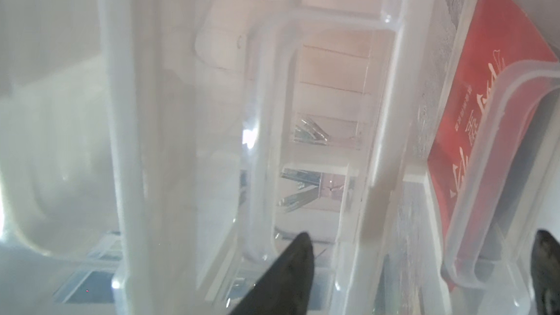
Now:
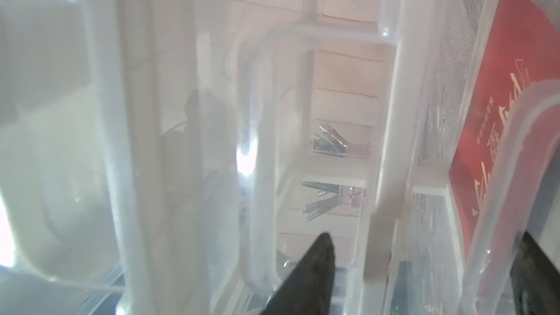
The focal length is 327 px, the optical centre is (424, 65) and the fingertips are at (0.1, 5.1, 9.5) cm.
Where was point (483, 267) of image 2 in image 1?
[461, 237]
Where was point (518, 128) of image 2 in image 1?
[497, 104]
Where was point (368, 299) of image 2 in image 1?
[361, 265]
